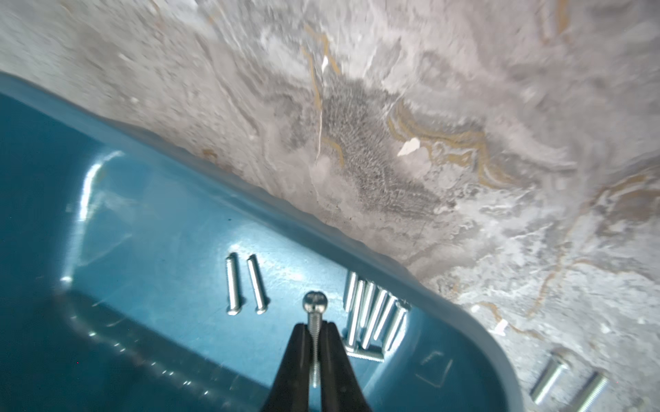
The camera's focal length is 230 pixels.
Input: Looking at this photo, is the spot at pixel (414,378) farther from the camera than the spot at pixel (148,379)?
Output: No
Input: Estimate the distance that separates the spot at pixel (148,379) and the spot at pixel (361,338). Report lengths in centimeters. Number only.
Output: 14.3
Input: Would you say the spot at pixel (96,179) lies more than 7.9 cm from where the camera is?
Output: Yes
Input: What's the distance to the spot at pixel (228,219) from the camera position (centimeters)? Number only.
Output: 14.0
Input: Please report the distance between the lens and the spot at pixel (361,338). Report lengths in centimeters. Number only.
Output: 14.7
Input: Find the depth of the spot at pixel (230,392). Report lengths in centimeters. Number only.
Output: 16.0
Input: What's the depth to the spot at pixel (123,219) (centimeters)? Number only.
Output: 14.4
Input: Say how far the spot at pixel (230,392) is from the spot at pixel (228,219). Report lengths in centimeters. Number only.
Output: 11.6
